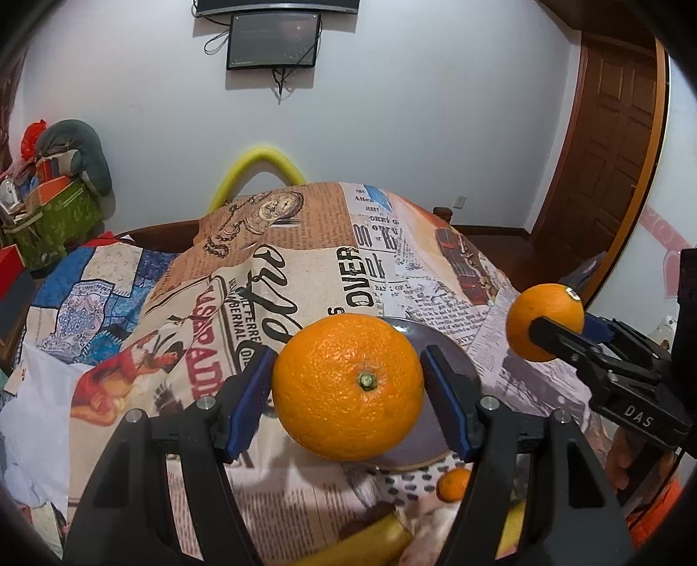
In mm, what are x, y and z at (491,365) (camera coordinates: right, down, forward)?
(178, 106, 291)

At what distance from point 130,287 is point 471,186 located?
189.7 cm

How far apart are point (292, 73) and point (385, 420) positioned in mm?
1344

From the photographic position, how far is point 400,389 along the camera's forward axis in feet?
0.300

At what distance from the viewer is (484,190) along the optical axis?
1650 mm

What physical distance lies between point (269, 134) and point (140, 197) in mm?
791

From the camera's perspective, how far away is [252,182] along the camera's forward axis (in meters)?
1.234

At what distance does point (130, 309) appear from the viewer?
1.705 feet

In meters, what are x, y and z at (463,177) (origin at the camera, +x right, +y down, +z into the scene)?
(0.743, -0.674, 1.545)

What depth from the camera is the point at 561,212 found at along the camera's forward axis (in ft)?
5.115

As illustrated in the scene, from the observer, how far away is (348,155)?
1.292 meters

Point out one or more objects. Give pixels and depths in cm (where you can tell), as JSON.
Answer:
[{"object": "grey plate", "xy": [453, 362]}, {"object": "yellow foam arch", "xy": [261, 154], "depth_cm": 113.9}, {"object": "wooden door", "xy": [619, 144]}, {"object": "newspaper-print cloth", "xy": [305, 270], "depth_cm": 40.8}, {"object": "banana", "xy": [366, 544]}]

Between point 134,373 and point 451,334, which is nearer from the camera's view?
point 134,373

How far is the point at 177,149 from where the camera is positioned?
39.39 inches

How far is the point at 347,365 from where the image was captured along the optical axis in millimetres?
92

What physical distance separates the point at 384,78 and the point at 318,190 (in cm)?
97.7

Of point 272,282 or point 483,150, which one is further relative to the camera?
point 483,150

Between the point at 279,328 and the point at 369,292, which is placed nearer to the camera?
the point at 279,328
